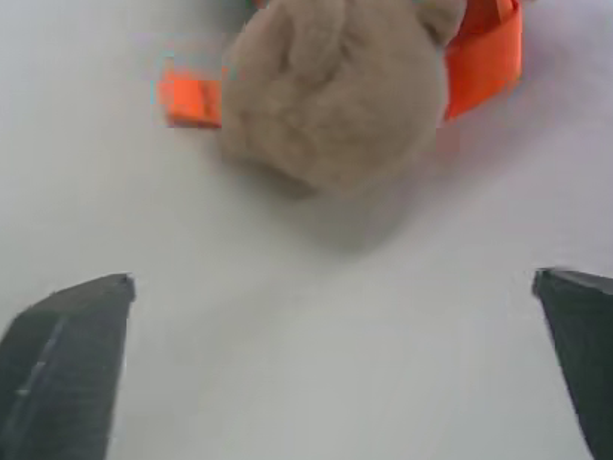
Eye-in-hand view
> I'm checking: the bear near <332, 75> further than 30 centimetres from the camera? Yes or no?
No
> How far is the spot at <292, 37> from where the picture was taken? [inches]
I'd say 7.2 inches.
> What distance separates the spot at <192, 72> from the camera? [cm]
Around 25.4 centimetres.
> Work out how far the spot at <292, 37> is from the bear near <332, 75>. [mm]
I'd say 17 millimetres.
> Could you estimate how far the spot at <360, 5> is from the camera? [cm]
I'd say 18.3 centimetres.
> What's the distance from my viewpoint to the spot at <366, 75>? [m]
I'd say 0.183 metres.
